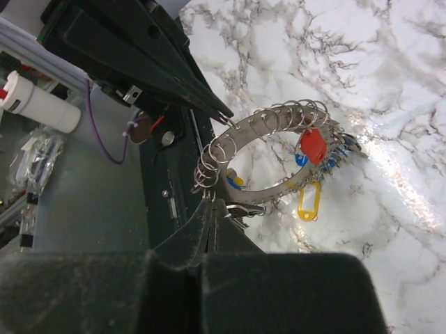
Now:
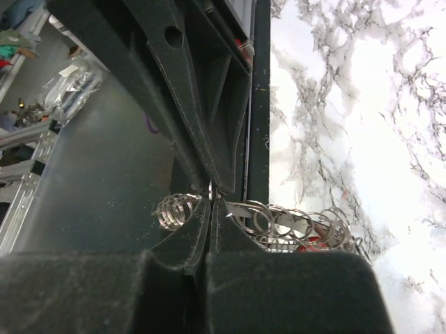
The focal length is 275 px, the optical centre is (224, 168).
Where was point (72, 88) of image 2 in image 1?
[38, 158]
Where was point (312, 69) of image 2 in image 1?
[229, 62]
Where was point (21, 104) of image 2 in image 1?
[0, 201]
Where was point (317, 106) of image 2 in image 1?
[241, 88]
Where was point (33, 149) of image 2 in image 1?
[18, 227]
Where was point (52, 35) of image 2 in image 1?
[13, 128]
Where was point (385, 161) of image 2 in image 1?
hidden
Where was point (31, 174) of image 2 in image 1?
[21, 248]
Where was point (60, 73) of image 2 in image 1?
[22, 148]
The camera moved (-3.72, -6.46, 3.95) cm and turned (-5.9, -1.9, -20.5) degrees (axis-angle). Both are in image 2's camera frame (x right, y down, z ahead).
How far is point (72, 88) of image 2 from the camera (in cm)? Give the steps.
In image 1: (38, 158)
Lens distortion: small
With the camera's turn undone = (38, 158) rotated by (5.9, 1.9, 20.5) degrees = (67, 67)
Shift in y = 67 − 88 = -21 px
Pixels from centre = 67 − 168 = -101 px
Depth = (focal length × move down − pixels from centre × move ahead) ÷ shift = (275 × (-6.46) − (-101) × 3.95) ÷ (-21) = (-1776.5 − (-398.95)) ÷ (-21) = -1377.55 ÷ (-21) = 65.6 cm
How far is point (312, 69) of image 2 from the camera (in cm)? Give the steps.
In image 1: (229, 62)
Lens distortion: small
With the camera's turn undone = (229, 62) rotated by (5.9, 1.9, 20.5) degrees = (282, 39)
Shift in x = 282 − 312 = -30 px
Pixels from centre = 282 − 224 = 58 px
Depth = (focal length × move right − pixels from centre × move ahead) ÷ shift = (275 × (-3.72) − 58 × 3.95) ÷ (-30) = (-1023 − 229.1) ÷ (-30) = -1252.1 ÷ (-30) = 41.7 cm
